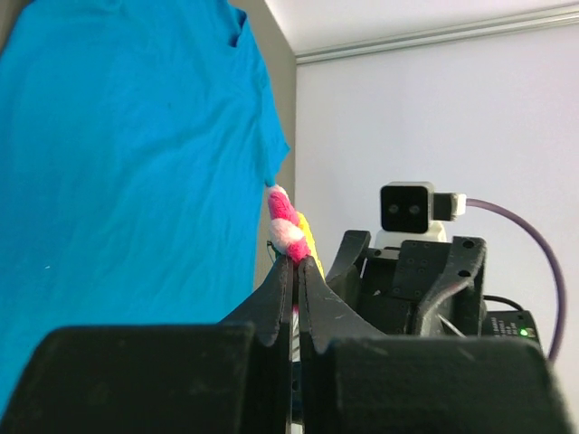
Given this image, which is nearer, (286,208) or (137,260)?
(286,208)

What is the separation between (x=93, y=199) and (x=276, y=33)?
65.3cm

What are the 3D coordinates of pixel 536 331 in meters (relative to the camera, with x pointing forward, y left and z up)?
(0.272, -0.189, -0.089)

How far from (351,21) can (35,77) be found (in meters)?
0.76

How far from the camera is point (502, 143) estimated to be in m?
0.79

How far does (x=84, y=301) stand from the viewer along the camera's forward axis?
0.30 m

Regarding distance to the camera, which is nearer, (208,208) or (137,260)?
(137,260)

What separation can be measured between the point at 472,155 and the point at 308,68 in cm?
48.4

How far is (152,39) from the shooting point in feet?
1.27

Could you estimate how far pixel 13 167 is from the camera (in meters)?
0.25

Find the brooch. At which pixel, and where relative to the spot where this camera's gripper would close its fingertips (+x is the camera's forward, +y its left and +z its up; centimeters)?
(289,225), offset (-0.8, 0.3, 1.6)

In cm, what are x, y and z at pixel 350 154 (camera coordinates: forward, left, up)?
(89.1, -14.2, 16.0)

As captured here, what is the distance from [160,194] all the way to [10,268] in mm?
172

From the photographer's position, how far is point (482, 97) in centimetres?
82.0

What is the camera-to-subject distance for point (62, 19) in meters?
0.28

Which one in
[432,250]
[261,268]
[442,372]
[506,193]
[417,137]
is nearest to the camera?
[442,372]

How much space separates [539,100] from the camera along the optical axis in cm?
78.4

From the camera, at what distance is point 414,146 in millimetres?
848
